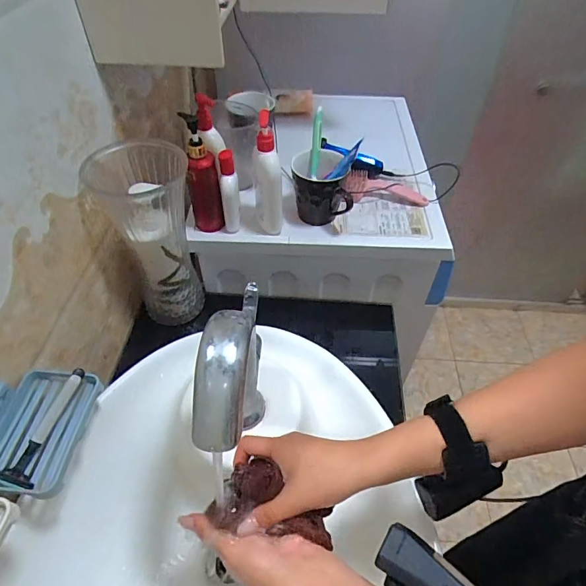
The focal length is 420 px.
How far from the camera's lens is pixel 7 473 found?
0.39 m

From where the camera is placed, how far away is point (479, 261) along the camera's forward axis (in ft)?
5.43

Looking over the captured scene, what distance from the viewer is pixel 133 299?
0.75 m

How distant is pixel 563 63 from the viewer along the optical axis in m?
1.08

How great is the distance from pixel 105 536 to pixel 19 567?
8.4 cm

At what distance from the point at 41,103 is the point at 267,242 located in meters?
0.37

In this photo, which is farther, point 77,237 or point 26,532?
point 77,237

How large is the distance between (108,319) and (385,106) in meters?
0.86

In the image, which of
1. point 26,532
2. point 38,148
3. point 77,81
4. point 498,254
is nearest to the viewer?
point 26,532

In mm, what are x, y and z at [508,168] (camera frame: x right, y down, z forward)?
(728, -420, 1408)

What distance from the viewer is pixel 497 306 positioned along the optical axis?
1649 millimetres

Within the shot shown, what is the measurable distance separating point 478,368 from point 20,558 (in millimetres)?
1391

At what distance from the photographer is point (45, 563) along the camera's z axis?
434 mm

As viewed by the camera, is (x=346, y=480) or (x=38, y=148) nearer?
(x=346, y=480)

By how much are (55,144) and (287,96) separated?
639 mm

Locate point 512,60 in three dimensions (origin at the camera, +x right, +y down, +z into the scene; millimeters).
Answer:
(559, -593, 1062)

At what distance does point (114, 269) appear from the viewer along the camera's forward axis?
670 millimetres

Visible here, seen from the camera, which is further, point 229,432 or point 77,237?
point 77,237

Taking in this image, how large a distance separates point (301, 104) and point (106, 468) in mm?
871

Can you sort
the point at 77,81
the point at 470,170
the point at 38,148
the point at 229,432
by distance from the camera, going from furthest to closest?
the point at 470,170 > the point at 77,81 > the point at 38,148 > the point at 229,432

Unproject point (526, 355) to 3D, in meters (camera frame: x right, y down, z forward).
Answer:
(0.856, 0.228, 1.524)

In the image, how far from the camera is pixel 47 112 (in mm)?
494

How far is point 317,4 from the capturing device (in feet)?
2.40
